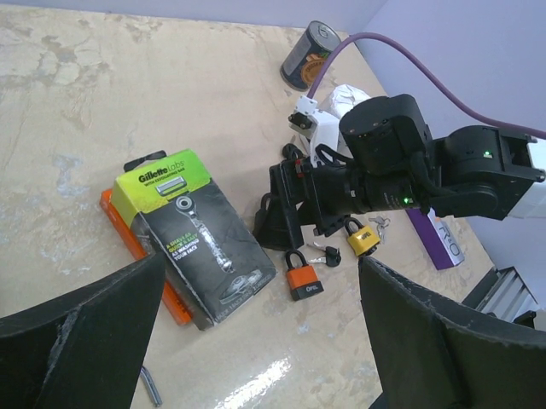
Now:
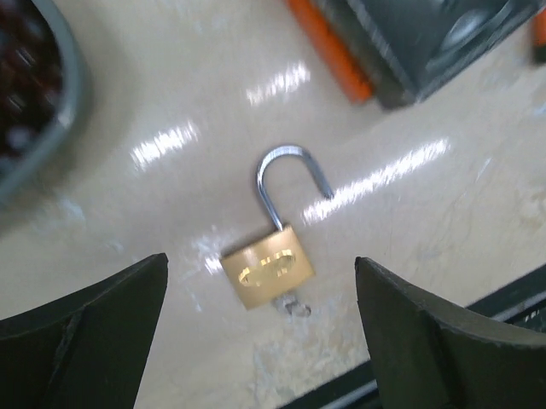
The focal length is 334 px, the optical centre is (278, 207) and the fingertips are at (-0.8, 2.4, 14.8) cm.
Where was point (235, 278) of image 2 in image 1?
out of view
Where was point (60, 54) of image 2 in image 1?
out of view
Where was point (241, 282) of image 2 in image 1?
out of view
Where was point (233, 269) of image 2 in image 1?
out of view
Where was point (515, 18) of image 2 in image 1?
[265, 277]
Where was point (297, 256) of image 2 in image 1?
out of view
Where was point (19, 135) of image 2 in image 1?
out of view
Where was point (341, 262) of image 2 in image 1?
out of view
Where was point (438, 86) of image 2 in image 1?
[228, 314]
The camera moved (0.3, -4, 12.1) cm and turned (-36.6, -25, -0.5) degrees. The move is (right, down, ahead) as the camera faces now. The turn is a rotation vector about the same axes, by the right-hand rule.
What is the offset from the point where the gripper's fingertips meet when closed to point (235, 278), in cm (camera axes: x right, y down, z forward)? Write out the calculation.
Same point in image 1: out of view, so can't triangulate
Depth ≈ 27.4 cm
Right of the camera = (x - centre x) · depth / focal length = (235 - 278) · 27.4 / 334 = -3.5 cm
Down from the camera = (y - centre y) · depth / focal length = (278 - 207) · 27.4 / 334 = 5.8 cm
Offset = (right, down, depth) - fingertips = (-3.5, 5.8, 27.4) - (-0.8, 2.4, 14.8) = (-2.7, 3.4, 12.6) cm
Between the fingers? no
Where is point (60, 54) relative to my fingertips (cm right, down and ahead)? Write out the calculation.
Same point in image 1: out of view, so can't triangulate
Depth ≈ 18.7 cm
Right of the camera ≈ -12.4 cm
Down from the camera ≈ -8.7 cm
Offset = (right, down, depth) - fingertips = (-12.4, -8.7, 18.7) - (-0.8, 2.4, 14.8) = (-11.6, -11.1, 3.9) cm
Between the fingers? no
